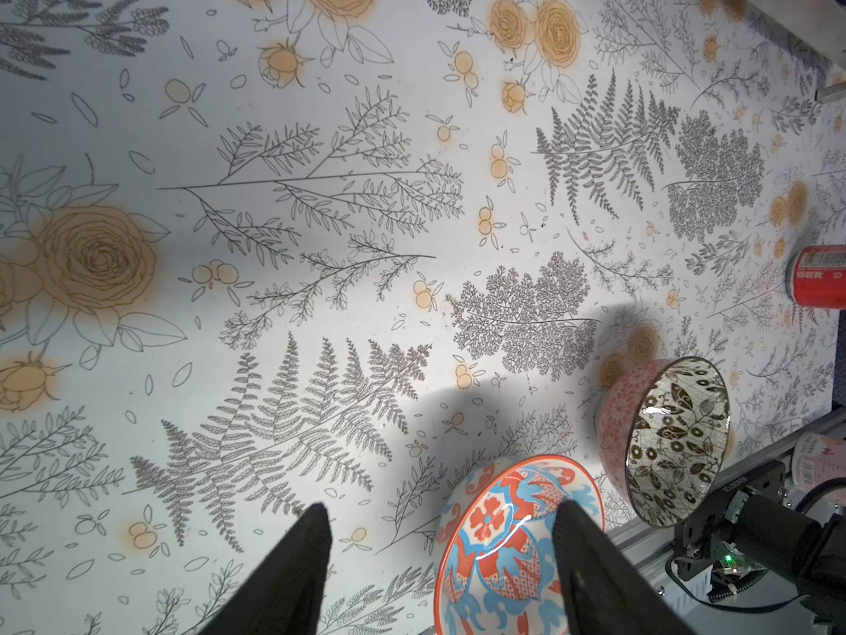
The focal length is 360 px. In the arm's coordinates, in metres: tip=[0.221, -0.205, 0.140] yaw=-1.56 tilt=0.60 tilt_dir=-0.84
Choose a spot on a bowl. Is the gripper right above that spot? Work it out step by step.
Bowl: at (663, 417)
Where the gripper would land: (340, 391)
Gap right in the image ≈ 0.266 m
Gap up in the image ≈ -0.052 m
Image right, in the arm's axes = (cos(yaw), sin(yaw)) = (cos(-1.56), sin(-1.56)) = (0.011, -1.000)
Image up, in the arm's axes = (-sin(yaw), cos(yaw)) = (1.000, 0.011)
Move = gap right × image right + gap up × image up = 0.266 × (0.011, -1.000) + (-0.052) × (1.000, 0.011) = (-0.049, -0.267) m
Target = tip + move = (0.221, -0.205) + (-0.049, -0.267) = (0.172, -0.472) m
Distance to move = √((-0.049)² + (-0.267)²) = 0.271 m
Lined up (within 0.02 m)? 0.271 ≥ 0.02, so no
